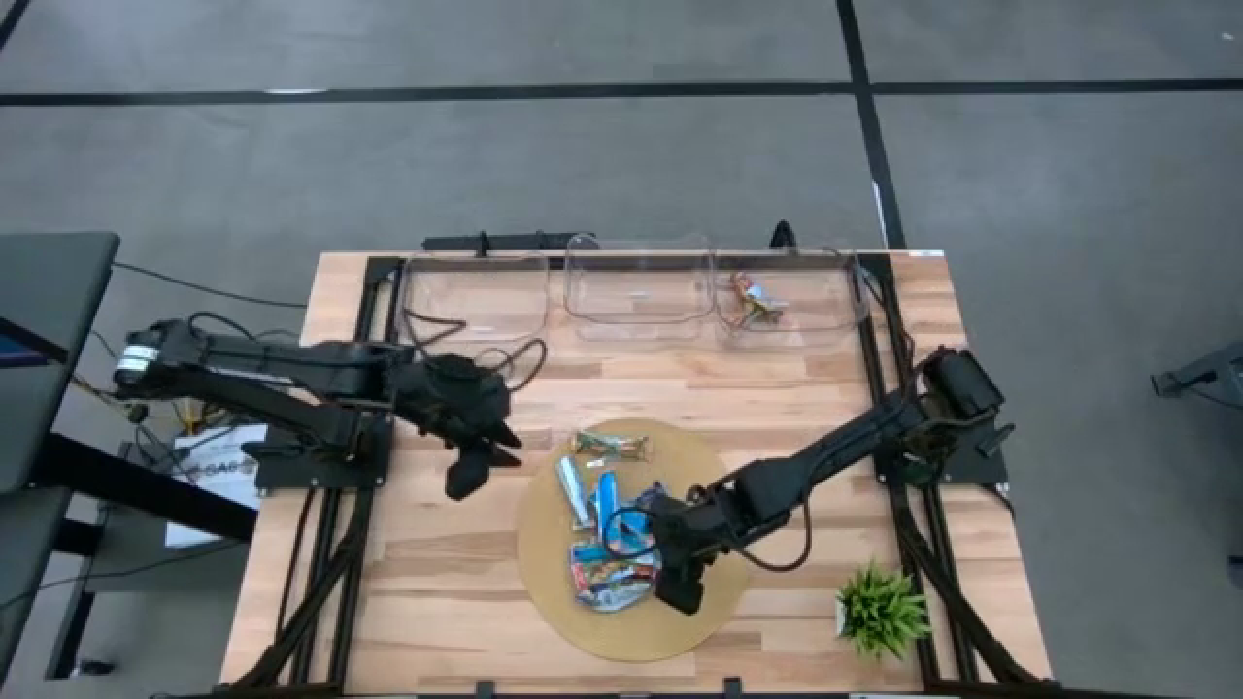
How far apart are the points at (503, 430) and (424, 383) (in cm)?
18.8
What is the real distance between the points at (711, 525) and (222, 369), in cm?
57.4
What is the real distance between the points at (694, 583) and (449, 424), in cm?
37.5
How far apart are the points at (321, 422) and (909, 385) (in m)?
0.774
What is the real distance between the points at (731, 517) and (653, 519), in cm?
12.6
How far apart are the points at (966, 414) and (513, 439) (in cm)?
55.5
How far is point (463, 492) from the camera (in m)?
0.743
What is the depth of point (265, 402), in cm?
82.1
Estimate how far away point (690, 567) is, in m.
0.822
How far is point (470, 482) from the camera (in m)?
0.730
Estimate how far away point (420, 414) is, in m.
0.738
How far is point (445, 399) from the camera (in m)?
0.672
